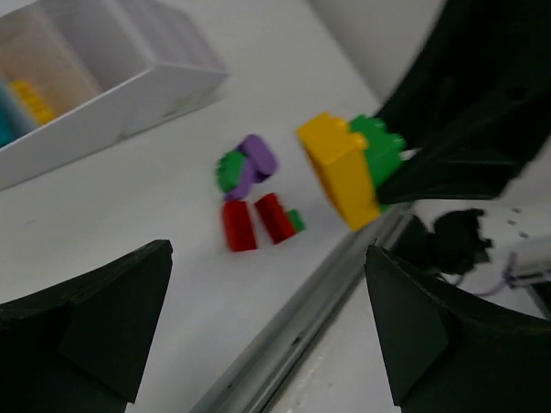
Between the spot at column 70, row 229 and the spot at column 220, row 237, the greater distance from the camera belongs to the spot at column 220, row 237.
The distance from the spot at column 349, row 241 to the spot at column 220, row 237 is 22.8 centimeters.
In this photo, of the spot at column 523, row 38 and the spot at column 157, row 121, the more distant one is the spot at column 157, row 121.
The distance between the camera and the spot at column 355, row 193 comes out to 18.4 centimeters.
